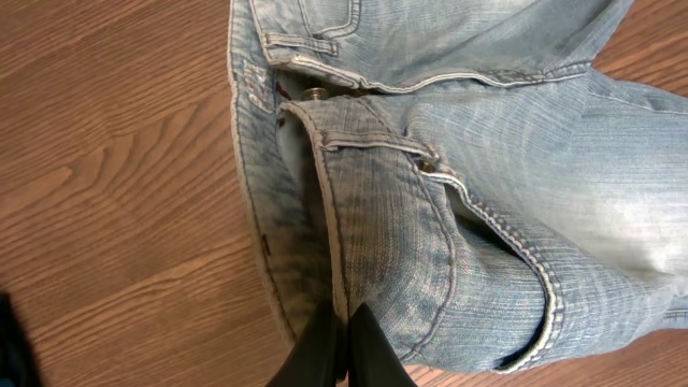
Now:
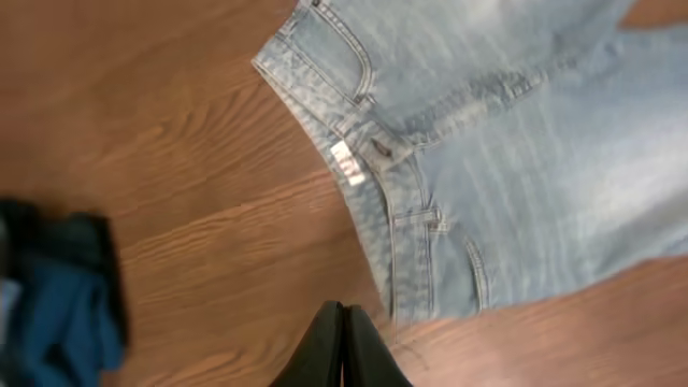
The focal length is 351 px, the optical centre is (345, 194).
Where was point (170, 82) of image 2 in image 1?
[73, 107]
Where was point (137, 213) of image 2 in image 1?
[49, 282]
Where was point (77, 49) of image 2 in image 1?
out of view
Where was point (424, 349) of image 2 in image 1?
out of view
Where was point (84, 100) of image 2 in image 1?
out of view
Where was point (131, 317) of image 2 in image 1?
out of view
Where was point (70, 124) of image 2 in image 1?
out of view
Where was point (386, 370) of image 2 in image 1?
on the gripper
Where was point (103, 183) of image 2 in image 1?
out of view
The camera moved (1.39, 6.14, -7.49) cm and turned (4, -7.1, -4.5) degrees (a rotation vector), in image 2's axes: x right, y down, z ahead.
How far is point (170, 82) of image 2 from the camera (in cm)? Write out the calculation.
Match in image 1: (73, 107)
Lens distortion: small
With the camera's turn undone = (73, 107) rotated by (-4, 7.1, 4.5) degrees = (146, 121)
Parallax in y = 121 − 82 = 39 px
Pixels from centre = 121 − 194 = -73 px
Depth = (focal length × move down − pixels from centre × move ahead) / parallax = (351 × 6.14 − (-73) × (-7.49)) / 39 = (2155.14 − 546.77) / 39 = 1608.37 / 39 = 41.2 cm
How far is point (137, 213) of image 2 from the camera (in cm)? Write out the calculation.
Match in image 1: (49, 282)
Lens distortion: small
With the camera's turn undone = (49, 282) rotated by (-4, 7.1, 4.5) degrees = (106, 279)
Parallax in y = 279 − 213 = 66 px
Pixels from centre = 279 − 194 = 85 px
Depth = (focal length × move down − pixels from centre × move ahead) / parallax = (351 × 6.14 − 85 × (-7.49)) / 66 = (2155.14 − (-636.65)) / 66 = 2791.79 / 66 = 42.3 cm
